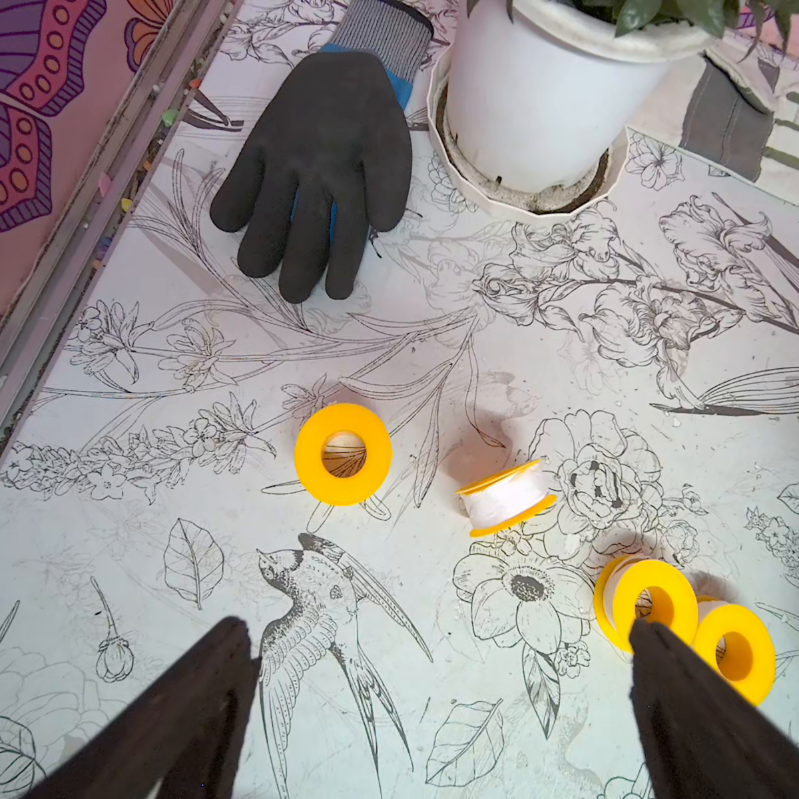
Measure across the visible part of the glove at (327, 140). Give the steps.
Actual size ≈ 11.1 cm
Opposite edges: (269, 103), (407, 191)
Apparent size = √((407 - 269)² + (191 - 103)²) = 164 px
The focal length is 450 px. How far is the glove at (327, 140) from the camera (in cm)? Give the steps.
Distance from the camera = focal length × actual size / apparent size = 450 × 11.1 / 164 = 30.5 cm
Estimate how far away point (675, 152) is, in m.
0.40
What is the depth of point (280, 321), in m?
0.31
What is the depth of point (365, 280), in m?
0.33
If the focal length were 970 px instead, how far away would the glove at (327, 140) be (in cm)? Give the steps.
Distance from the camera = focal length × actual size / apparent size = 970 × 11.1 / 164 = 65.7 cm
